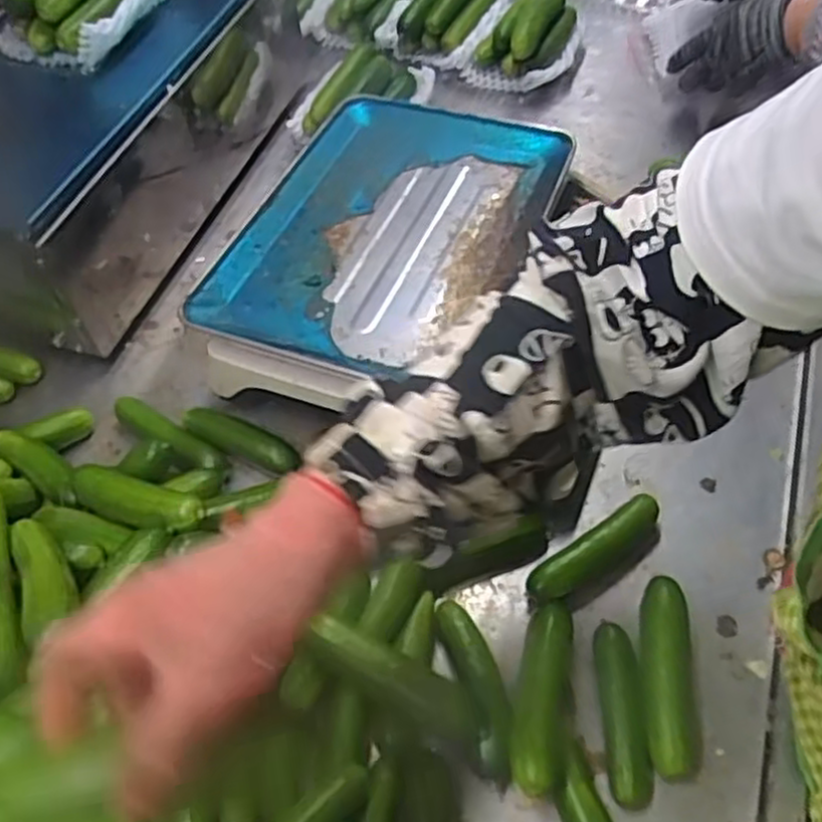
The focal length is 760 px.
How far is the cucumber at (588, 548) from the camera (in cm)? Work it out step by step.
Endpoints: (530, 600), (659, 507)
Physical size: about 11.8 cm
Size in the image = sqrt((659 - 530)^2 + (600 - 507)^2) = 159 px
Depth = focal length * physical size / size in the image = 760 * 11.8 / 159 = 56.4 cm
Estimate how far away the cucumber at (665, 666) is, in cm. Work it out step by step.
Endpoints: (657, 576), (675, 781)
Physical size: about 13.9 cm
Size in the image = sqrt((675 - 657)^2 + (781 - 576)^2) = 206 px
Depth = focal length * physical size / size in the image = 760 * 13.9 / 206 = 51.3 cm
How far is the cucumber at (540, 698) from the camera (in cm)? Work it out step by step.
Endpoints: (552, 601), (529, 796)
Physical size: about 12.7 cm
Size in the image = sqrt((552 - 529)^2 + (796 - 601)^2) = 196 px
Depth = focal length * physical size / size in the image = 760 * 12.7 / 196 = 49.2 cm
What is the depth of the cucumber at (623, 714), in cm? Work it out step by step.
Endpoints: (608, 622), (635, 809)
Physical size: about 12.5 cm
Size in the image = sqrt((635 - 608)^2 + (809 - 622)^2) = 189 px
Depth = focal length * physical size / size in the image = 760 * 12.5 / 189 = 50.3 cm
